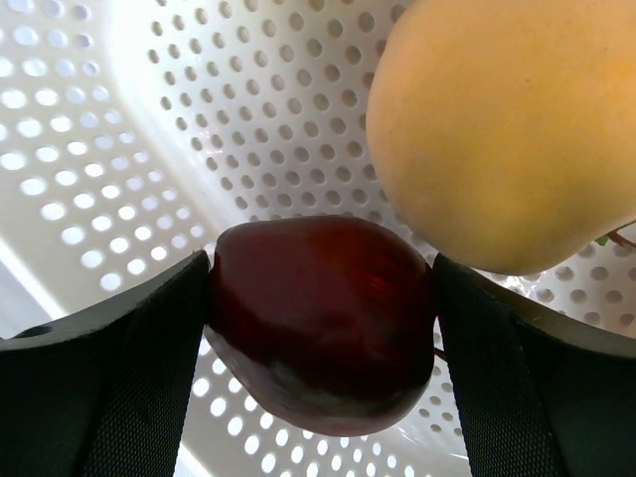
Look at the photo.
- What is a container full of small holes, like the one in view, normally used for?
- Draining or holding washed food
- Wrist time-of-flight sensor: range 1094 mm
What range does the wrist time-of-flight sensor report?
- The wrist time-of-flight sensor reports a range of 1094 mm.
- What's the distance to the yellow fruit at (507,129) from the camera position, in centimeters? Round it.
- 8 centimetres
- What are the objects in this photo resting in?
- A white perforated plastic basket
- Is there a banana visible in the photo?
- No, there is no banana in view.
